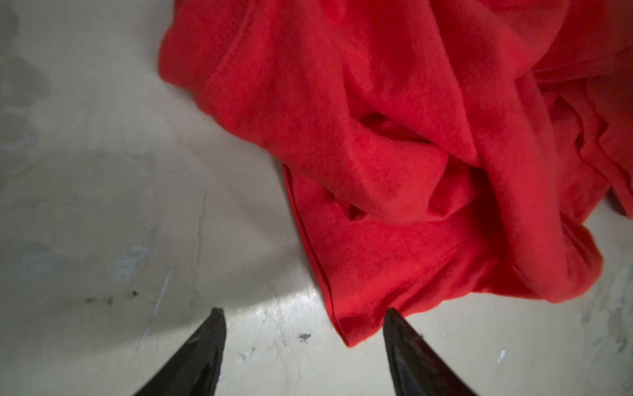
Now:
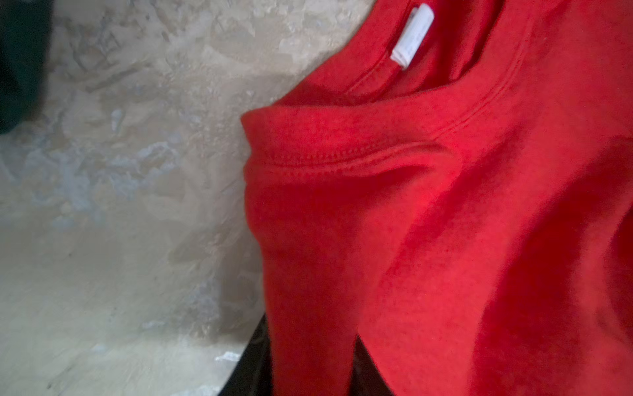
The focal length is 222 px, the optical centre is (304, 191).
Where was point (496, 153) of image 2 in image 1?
out of view
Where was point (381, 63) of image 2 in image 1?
out of view
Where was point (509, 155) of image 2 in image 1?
out of view
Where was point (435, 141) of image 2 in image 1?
out of view
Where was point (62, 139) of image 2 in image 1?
out of view
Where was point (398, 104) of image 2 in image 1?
out of view
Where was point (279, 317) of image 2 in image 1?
moved
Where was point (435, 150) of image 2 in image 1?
out of view
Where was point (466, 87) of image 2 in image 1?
out of view
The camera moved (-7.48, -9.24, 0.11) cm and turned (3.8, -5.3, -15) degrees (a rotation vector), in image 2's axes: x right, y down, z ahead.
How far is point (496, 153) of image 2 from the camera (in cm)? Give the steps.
Same point in image 1: out of view, so can't triangulate
Estimated depth ≈ 10.2 cm
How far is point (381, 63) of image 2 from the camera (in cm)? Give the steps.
Same point in image 1: out of view, so can't triangulate
Estimated depth ≈ 10.2 cm
